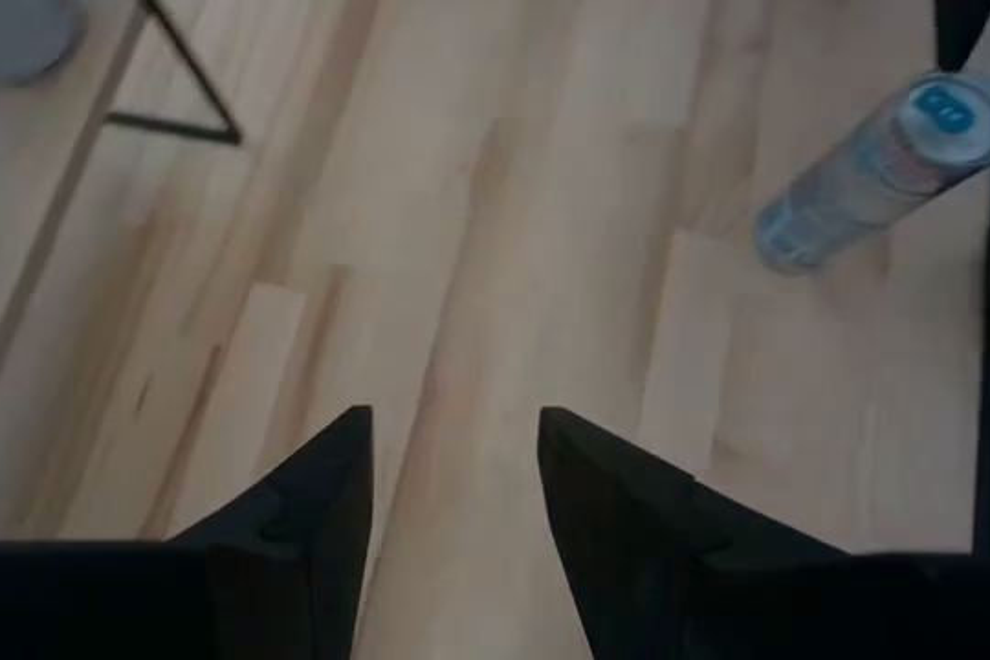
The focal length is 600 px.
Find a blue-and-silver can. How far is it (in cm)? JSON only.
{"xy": [921, 145], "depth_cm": 27.1}
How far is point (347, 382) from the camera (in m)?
0.399
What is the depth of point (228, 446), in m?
0.394
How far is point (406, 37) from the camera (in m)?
0.460
